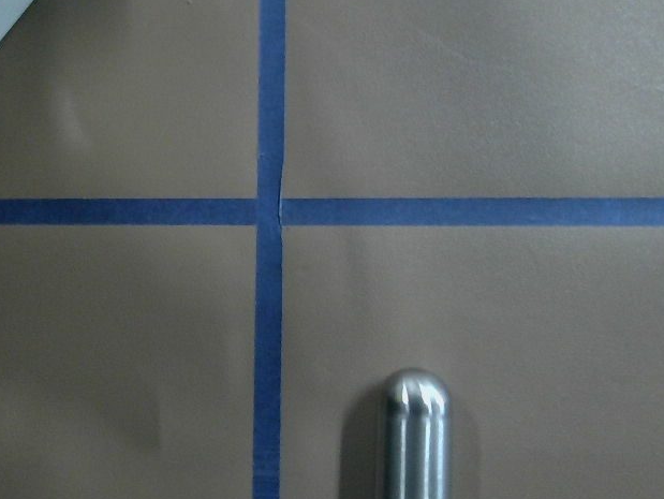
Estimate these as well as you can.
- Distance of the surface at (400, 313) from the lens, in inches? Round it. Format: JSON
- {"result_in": 7}
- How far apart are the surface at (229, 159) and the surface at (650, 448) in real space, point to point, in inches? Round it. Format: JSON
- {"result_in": 7}
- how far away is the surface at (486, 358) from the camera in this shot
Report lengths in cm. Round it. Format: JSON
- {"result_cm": 17}
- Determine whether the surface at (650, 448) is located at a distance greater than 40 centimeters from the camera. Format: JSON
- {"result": false}
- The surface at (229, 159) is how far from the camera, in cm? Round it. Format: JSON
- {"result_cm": 18}
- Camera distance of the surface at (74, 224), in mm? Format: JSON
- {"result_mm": 185}
